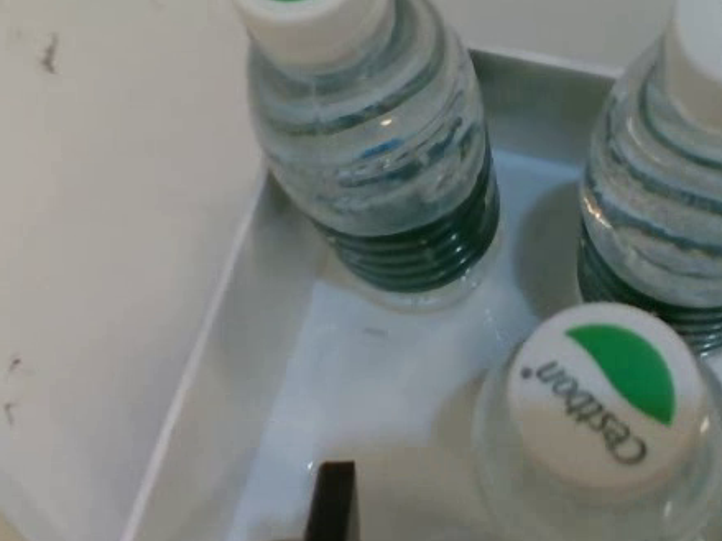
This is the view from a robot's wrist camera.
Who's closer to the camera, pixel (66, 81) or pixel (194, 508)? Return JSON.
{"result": "pixel (194, 508)"}

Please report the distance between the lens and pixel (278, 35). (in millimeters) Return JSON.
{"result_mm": 206}

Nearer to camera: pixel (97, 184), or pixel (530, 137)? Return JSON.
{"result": "pixel (530, 137)"}

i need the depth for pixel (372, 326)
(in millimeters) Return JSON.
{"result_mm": 374}

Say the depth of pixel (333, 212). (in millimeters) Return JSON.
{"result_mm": 271}

